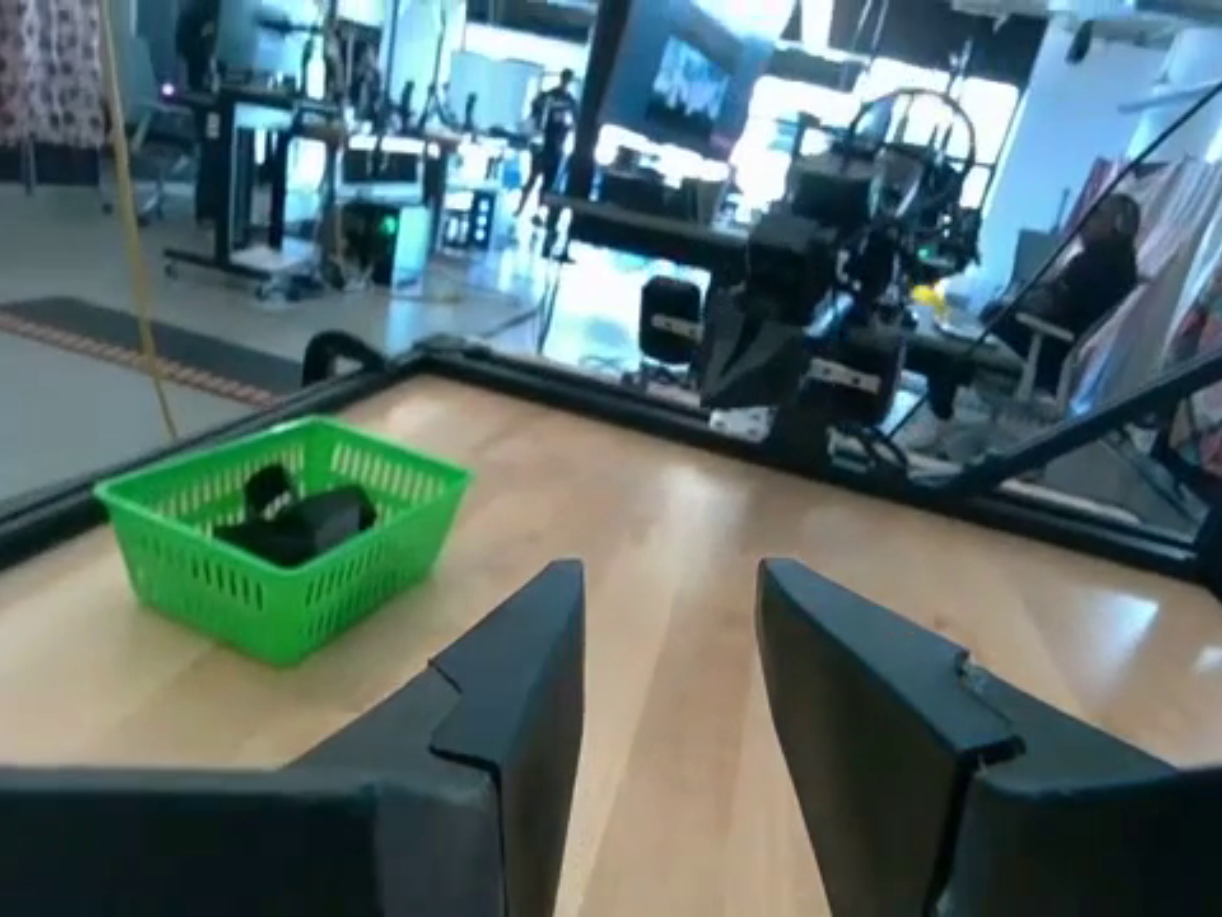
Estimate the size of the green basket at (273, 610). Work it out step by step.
True span ≈ 16.8 cm
Edge pixels: (135, 591), (464, 490)
Span in the image = √((464 − 135)² + (591 − 490)²) = 344 px
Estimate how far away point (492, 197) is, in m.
4.210
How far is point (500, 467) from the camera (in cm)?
65.0
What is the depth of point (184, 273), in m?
3.868
